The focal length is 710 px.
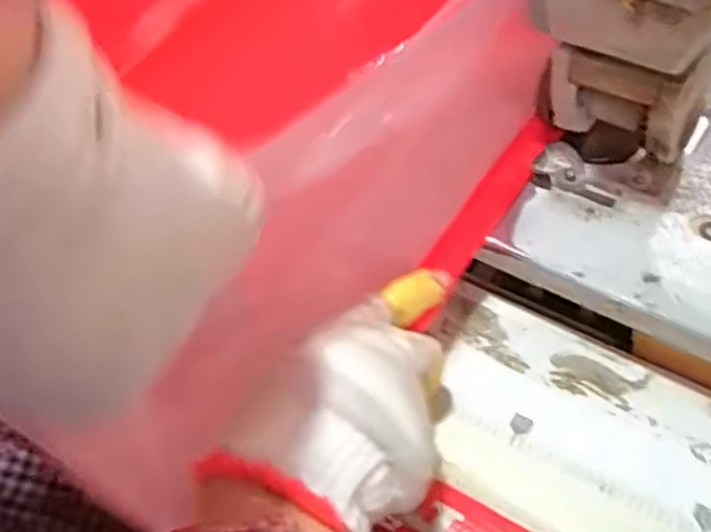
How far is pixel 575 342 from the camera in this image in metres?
0.390

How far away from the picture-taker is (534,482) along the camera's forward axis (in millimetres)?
340

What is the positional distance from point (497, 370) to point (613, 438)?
7.3 cm

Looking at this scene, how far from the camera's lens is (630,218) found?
0.376 metres

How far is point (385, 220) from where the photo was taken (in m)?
0.401

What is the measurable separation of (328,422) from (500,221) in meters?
0.167

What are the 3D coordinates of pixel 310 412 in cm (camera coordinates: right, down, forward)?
(-1.6, 5.8, 28.2)

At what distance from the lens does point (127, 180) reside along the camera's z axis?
0.513 ft

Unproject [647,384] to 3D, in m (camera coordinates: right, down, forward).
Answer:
(0.160, 0.065, 0.367)

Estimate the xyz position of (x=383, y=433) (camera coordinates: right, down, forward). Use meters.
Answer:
(0.013, 0.067, 0.282)

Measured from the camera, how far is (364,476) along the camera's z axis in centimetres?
27.7

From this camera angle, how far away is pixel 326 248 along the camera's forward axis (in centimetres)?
38.5

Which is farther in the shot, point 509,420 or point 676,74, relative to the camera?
point 509,420

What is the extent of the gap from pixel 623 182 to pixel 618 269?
6.8cm

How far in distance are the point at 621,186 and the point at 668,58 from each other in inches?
3.78

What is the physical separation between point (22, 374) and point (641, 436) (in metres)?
0.289

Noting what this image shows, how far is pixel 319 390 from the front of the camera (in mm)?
286

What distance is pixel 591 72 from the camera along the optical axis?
35.8cm

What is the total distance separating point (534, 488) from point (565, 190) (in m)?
0.166
